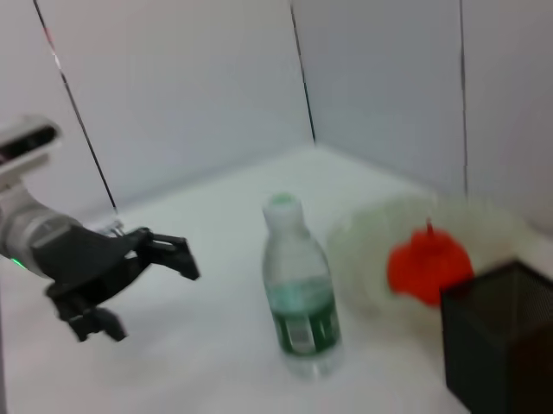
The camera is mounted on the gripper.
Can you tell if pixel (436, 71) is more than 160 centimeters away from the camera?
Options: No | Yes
No
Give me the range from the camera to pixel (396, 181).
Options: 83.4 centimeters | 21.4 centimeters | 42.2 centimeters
83.4 centimeters
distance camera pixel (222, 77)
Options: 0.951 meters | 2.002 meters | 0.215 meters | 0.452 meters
0.951 meters
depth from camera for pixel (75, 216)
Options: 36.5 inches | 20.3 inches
36.5 inches
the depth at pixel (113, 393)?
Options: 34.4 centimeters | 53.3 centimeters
53.3 centimeters
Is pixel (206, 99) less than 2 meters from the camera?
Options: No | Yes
Yes
